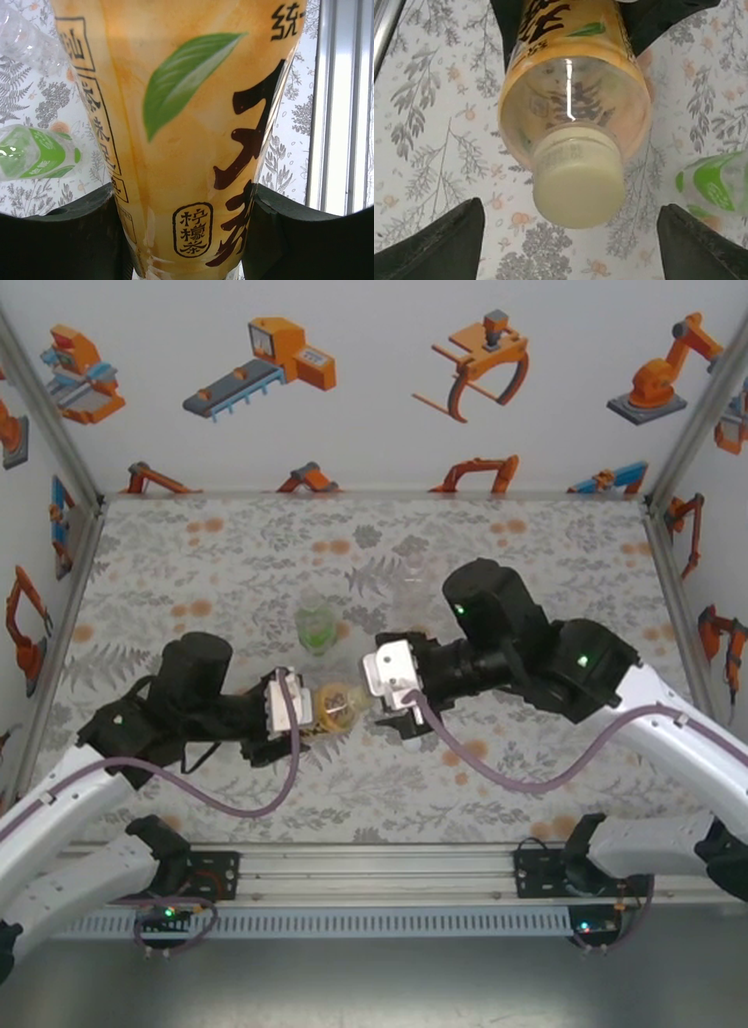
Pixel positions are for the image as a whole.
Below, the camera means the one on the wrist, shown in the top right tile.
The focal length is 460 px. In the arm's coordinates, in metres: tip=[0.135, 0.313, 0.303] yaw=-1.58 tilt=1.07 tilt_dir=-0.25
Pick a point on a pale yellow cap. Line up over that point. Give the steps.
Pale yellow cap: at (578, 183)
Where the gripper would land: (562, 214)
Offset right in the image ≈ 0.002 m
Offset up in the image ≈ 0.010 m
Image right, in the arm's axes = (cos(yaw), sin(yaw)) = (cos(-1.58), sin(-1.58)) = (-0.009, -1.000)
Image up, in the arm's axes = (-sin(yaw), cos(yaw)) = (1.000, -0.009)
Move = offset right · image right + offset up · image up = 0.002 · (-0.009, -1.000) + 0.010 · (1.000, -0.009) = (0.010, -0.002) m
Goal = tip + move = (0.135, 0.313) + (0.010, -0.002) = (0.145, 0.311) m
Distance to move = √(0.010² + (-0.002)²) = 0.010 m
Lined up before the move (within 0.02 m)? 0.010 < 0.02, so yes
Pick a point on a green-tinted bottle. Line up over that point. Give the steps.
Green-tinted bottle: at (729, 183)
Where the gripper would land: (562, 214)
Offset right in the image ≈ 0.234 m
Offset up in the image ≈ 0.035 m
Image right, in the arm's axes = (cos(yaw), sin(yaw)) = (cos(-1.58), sin(-1.58)) = (-0.009, -1.000)
Image up, in the arm's axes = (-sin(yaw), cos(yaw)) = (1.000, -0.009)
Move = offset right · image right + offset up · image up = 0.234 · (-0.009, -1.000) + 0.035 · (1.000, -0.009) = (0.033, -0.234) m
Goal = tip + move = (0.135, 0.313) + (0.033, -0.234) = (0.168, 0.079) m
Distance to move = √(0.033² + (-0.234)²) = 0.236 m
Lined up before the move (within 0.02 m)? 0.236 ≥ 0.02, so no
